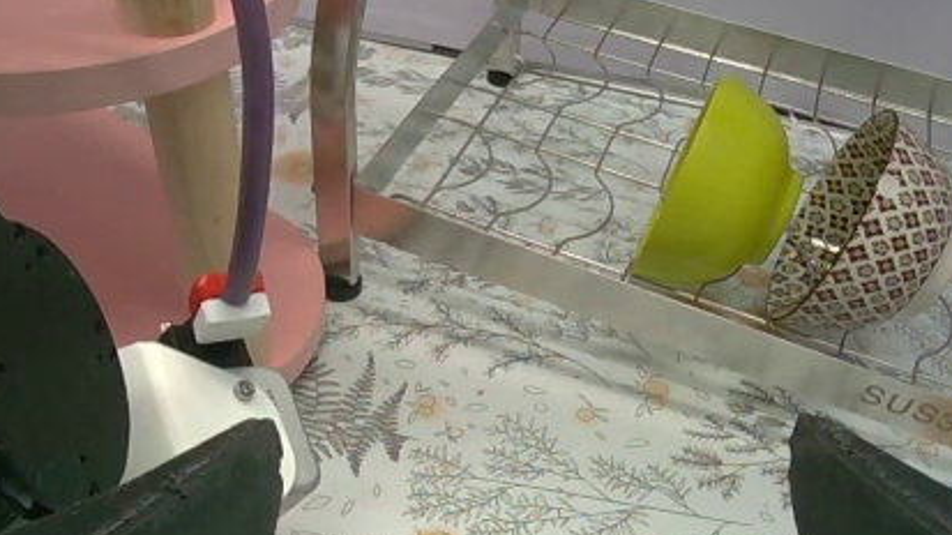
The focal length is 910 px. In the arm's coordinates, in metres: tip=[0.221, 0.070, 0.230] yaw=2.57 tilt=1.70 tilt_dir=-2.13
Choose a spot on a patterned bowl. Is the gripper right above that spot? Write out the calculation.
Patterned bowl: at (877, 220)
Spot straight below the gripper: below the image
Gap right in the image ≈ 0.158 m
Gap up in the image ≈ 0.226 m
Image right, in the arm's axes = (cos(yaw), sin(yaw)) = (cos(2.57), sin(2.57)) = (-0.841, 0.541)
Image up, in the arm's axes = (-sin(yaw), cos(yaw)) = (-0.541, -0.841)
Move = gap right × image right + gap up × image up = 0.158 × (-0.841, 0.541) + 0.226 × (-0.541, -0.841) = (-0.255, -0.105) m
Goal = tip + move = (0.221, 0.070) + (-0.255, -0.105) = (-0.034, -0.035) m
Distance to move = √((-0.255)² + (-0.105)²) = 0.276 m
Lined up (within 0.02 m)? 0.276 ≥ 0.02, so no
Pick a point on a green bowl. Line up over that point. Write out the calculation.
Green bowl: at (715, 185)
Spot straight below the gripper: below the image
Gap right in the image ≈ 0.091 m
Gap up in the image ≈ 0.251 m
Image right, in the arm's axes = (cos(yaw), sin(yaw)) = (cos(2.57), sin(2.57)) = (-0.841, 0.541)
Image up, in the arm's axes = (-sin(yaw), cos(yaw)) = (-0.541, -0.841)
Move = gap right × image right + gap up × image up = 0.091 × (-0.841, 0.541) + 0.251 × (-0.541, -0.841) = (-0.212, -0.162) m
Goal = tip + move = (0.221, 0.070) + (-0.212, -0.162) = (0.009, -0.092) m
Distance to move = √((-0.212)² + (-0.162)²) = 0.267 m
Lined up before moving (within 0.02 m)? 0.267 ≥ 0.02, so no
